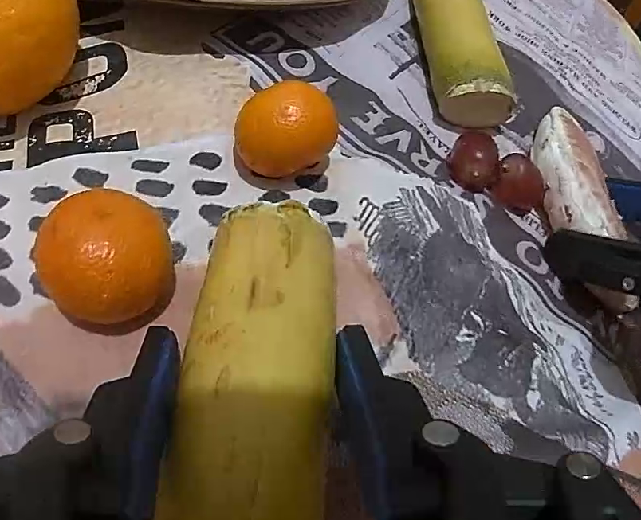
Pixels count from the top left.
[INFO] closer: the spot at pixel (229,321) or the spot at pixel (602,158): spot at pixel (229,321)
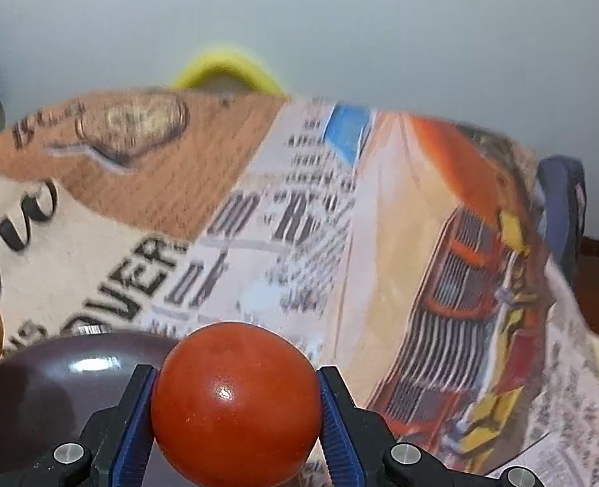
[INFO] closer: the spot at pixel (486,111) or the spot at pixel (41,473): spot at pixel (41,473)
